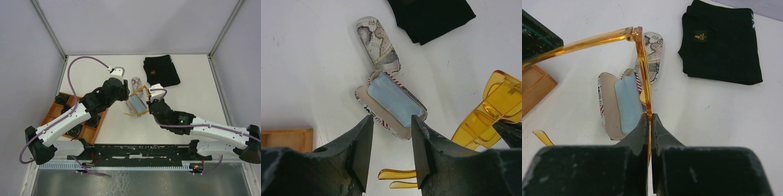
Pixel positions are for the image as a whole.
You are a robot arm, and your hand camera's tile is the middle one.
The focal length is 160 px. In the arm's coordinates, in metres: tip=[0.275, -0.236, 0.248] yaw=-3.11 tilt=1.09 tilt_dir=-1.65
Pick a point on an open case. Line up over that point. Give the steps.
Open case: at (360, 98)
Spot straight below the gripper: (371, 124)
Gap right in the picture ≈ -0.026 m
Gap up in the picture ≈ 0.053 m
Picture right, in the arm's axes = (cos(yaw), sin(yaw)) = (cos(-3.11), sin(-3.11)) = (-1.000, -0.032)
Picture up, in the arm's axes = (-sin(yaw), cos(yaw)) = (0.032, -1.000)
Move = gap right × picture right + gap up × picture up = -0.026 × (-1.000, -0.032) + 0.053 × (0.032, -1.000) = (0.028, -0.052) m
Target = tip + move = (0.275, -0.236) + (0.028, -0.052) = (0.303, -0.288) m
Length of the move = √(0.028² + (-0.052)²) = 0.059 m
Already lined up (within 0.02 m)? 0.059 ≥ 0.02, so no
